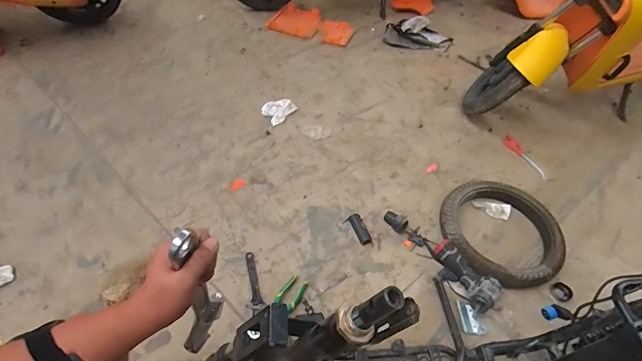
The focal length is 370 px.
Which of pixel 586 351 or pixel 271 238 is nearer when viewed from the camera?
pixel 586 351

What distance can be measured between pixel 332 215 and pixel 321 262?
0.17 metres

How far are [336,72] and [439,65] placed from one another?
0.51 metres

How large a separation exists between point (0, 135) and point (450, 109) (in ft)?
5.55

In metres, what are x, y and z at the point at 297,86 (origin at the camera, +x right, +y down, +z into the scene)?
(-0.103, -0.406, 1.602)

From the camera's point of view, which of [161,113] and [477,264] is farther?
[161,113]

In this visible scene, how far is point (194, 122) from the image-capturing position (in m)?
1.41

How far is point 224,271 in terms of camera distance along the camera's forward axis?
1.05 metres

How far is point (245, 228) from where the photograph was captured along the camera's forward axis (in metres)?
1.15

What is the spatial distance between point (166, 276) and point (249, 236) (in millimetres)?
722

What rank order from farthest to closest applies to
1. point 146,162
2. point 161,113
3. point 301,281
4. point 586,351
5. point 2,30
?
point 2,30, point 161,113, point 146,162, point 301,281, point 586,351

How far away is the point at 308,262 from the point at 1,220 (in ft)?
2.93

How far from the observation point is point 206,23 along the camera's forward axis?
1892 mm

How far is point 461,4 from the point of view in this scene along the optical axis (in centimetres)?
220.4

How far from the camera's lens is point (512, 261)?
1.13 metres

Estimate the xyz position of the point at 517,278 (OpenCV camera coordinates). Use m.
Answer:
(0.547, 0.273, 1.036)

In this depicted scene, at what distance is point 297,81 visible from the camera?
1622 mm

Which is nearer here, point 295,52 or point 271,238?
point 271,238

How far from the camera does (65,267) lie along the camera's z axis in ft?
3.25

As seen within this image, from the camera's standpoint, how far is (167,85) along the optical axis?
60.06 inches

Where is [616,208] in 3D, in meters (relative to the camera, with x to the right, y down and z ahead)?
(1.016, 0.098, 1.283)

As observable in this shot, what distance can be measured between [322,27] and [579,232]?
143.7 cm

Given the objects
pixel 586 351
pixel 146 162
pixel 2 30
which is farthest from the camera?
pixel 2 30
